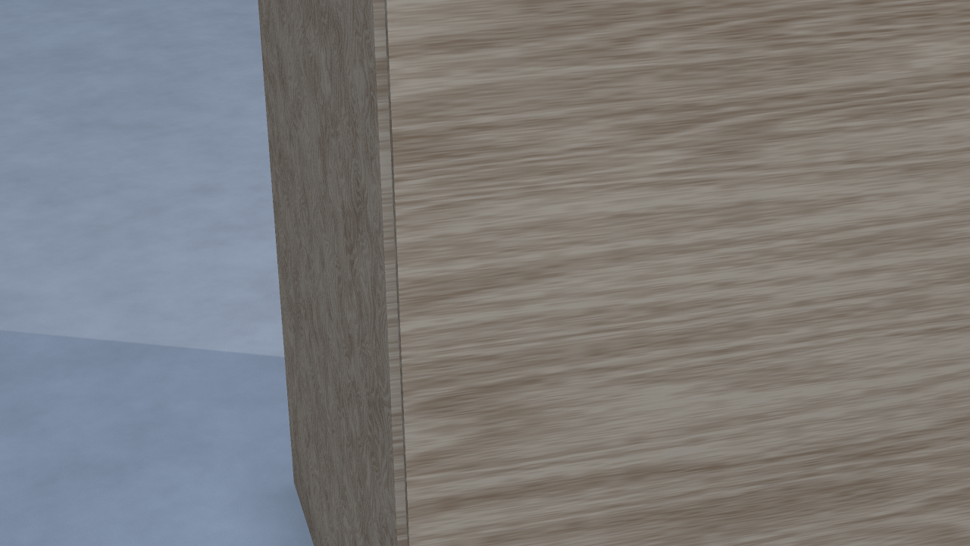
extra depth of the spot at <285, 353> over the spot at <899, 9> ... 0.320 meters
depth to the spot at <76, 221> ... 1.281 meters
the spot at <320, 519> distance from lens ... 0.797 meters
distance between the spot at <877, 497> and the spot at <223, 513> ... 0.391 meters
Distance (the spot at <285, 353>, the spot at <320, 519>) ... 0.106 meters
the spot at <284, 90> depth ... 0.730 meters
